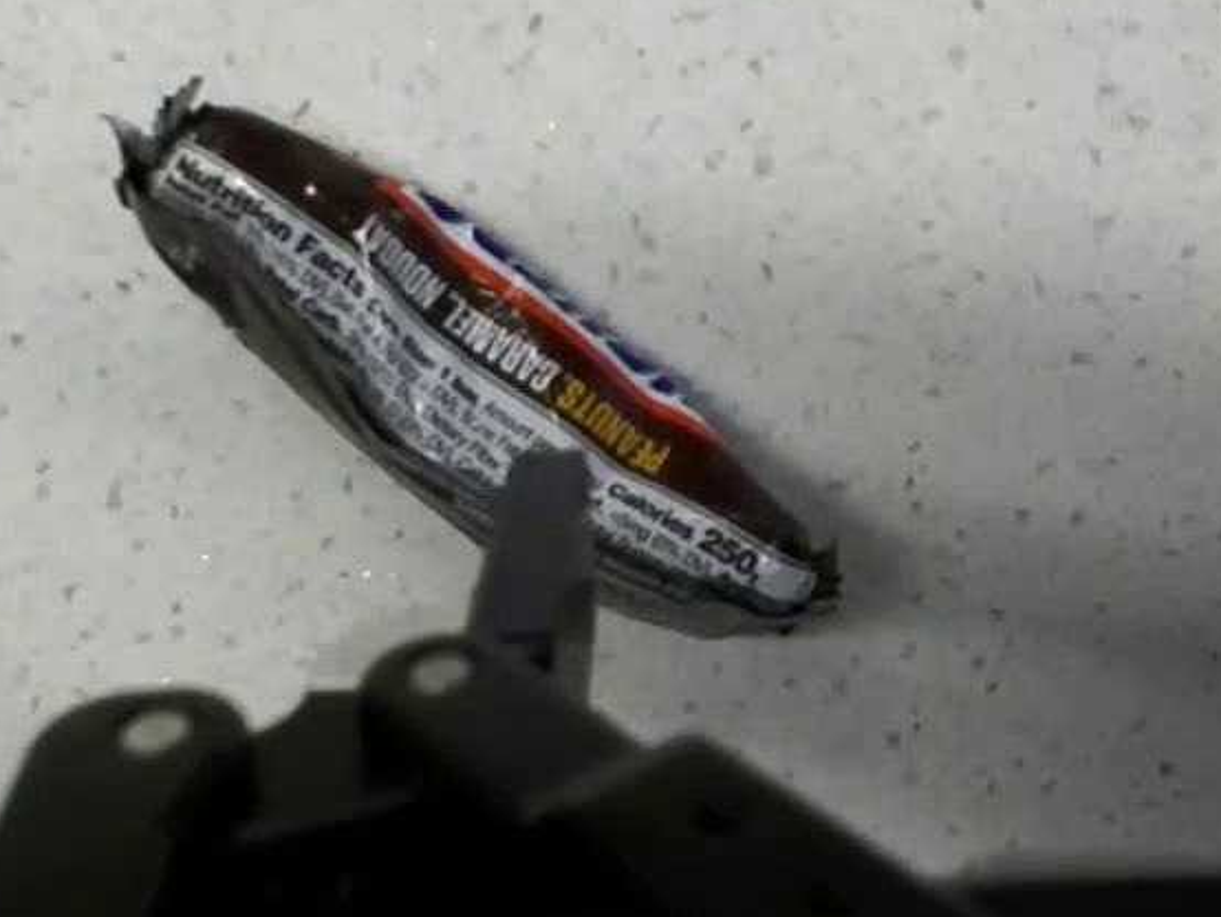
Q1. Grasp planning: width of the dark brown snack-bar packet at (386, 303)? [millimeters] Leave out the unit.
A1. 38

Q2. From end to end, how long is the dark brown snack-bar packet at (386, 303)? [millimeters] Leave out the unit.
A2. 118

Q3. Checking: how far is the dark brown snack-bar packet at (386, 303) from my camera right now? [millimeters] Leave out the unit.
A3. 238

